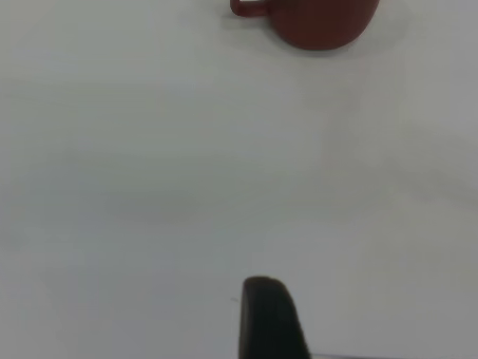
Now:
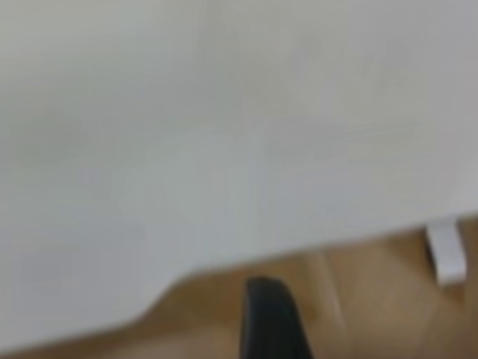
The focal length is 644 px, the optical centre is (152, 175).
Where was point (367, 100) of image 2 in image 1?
out of view
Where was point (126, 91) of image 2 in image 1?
[245, 170]
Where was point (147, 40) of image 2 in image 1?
[274, 130]
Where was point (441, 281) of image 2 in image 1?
out of view
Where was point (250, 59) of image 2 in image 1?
[371, 166]
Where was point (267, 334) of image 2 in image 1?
on the gripper
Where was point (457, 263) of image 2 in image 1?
out of view
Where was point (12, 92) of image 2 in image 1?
[142, 150]
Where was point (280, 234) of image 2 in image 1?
[371, 340]
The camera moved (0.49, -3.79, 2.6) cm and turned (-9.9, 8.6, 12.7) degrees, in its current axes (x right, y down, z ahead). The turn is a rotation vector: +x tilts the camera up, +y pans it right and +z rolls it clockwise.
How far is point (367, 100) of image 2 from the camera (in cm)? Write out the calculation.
Match in image 1: out of view, so can't triangulate
Depth by eye ≈ 51.3 cm
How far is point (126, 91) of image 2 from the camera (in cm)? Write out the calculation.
Match in image 1: (245, 170)
Lens distortion: small
Corrected for the turn = (245, 170) rotated by (9.9, -8.6, -12.7) degrees = (133, 49)
Disparity in y = 49 - 91 = -42 px
Pixels from centre = 49 - 175 = -126 px
Depth = (focal length · move down - pixels from centre · move ahead) / disparity = (644 · (-3.79) - (-126) · 2.6) / (-42) = (-2440.76 - (-327.6)) / (-42) = -2113.16 / (-42) = 50.3 cm
